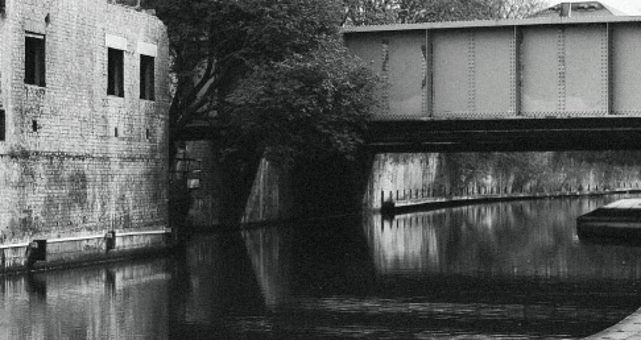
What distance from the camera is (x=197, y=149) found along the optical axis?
4664cm

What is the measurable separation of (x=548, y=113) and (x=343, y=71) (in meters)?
5.81

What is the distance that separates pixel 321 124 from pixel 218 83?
3608mm

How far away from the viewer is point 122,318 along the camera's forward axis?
65.8 feet

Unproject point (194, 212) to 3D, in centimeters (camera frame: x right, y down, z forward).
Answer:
(-412, 140, 4623)

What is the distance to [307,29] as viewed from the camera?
125 feet

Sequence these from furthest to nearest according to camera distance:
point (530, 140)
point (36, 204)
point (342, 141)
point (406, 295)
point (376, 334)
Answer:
point (530, 140), point (342, 141), point (36, 204), point (406, 295), point (376, 334)

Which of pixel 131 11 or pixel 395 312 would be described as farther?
pixel 131 11

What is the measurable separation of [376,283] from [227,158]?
23315 millimetres

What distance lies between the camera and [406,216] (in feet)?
207

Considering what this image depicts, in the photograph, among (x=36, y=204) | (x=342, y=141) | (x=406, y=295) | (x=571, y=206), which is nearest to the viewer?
(x=406, y=295)

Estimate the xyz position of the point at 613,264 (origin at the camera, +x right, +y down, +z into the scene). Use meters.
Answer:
(6.37, 2.05, 31.02)

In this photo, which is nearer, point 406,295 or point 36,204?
point 406,295

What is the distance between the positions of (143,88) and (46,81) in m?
5.56

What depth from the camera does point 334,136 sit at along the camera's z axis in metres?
38.6

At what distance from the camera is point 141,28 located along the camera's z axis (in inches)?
1372

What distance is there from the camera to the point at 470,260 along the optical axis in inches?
1314

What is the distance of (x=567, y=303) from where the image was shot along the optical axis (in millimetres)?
22500

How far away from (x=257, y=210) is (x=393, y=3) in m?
14.3

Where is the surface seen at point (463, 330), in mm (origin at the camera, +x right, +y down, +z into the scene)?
(1869, 2095, 18601)

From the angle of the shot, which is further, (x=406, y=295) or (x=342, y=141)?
(x=342, y=141)

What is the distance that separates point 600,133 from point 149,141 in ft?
45.8

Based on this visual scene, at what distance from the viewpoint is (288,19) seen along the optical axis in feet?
124
